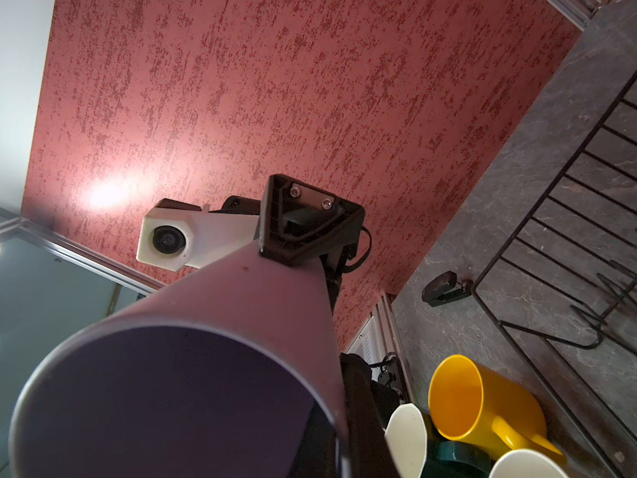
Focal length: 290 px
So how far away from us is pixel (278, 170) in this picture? 0.695 metres.
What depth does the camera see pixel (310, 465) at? Depth: 0.062 metres.
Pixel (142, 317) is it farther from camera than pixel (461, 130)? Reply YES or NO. NO
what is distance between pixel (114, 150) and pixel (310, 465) That's roughly 0.831 metres.
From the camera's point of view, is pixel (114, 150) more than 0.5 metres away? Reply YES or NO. YES
